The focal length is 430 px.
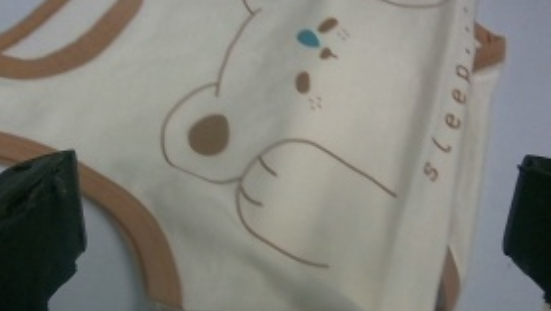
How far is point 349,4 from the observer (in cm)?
24.1

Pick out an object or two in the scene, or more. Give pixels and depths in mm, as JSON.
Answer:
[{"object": "vest", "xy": [280, 113], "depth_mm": 206}]

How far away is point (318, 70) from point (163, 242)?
109 mm

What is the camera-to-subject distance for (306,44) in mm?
224

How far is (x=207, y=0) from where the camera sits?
0.804 ft

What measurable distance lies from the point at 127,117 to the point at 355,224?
119 mm

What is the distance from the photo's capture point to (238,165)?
199 mm

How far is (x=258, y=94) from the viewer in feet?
0.718

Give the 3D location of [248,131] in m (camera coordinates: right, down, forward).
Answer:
(-0.013, -0.012, 0.208)

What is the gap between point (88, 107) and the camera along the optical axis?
20.8 centimetres

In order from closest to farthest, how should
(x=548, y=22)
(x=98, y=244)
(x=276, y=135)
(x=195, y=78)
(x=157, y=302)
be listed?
(x=157, y=302) < (x=98, y=244) < (x=276, y=135) < (x=195, y=78) < (x=548, y=22)

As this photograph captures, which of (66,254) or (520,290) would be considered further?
(520,290)

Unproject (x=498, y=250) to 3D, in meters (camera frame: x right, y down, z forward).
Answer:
(0.099, 0.042, 0.196)

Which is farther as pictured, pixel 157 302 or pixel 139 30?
pixel 139 30

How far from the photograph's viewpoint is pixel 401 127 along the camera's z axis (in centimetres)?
20.6

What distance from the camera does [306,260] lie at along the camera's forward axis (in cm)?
17.7

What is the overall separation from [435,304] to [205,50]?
0.537 feet

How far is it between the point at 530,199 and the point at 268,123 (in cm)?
13.6
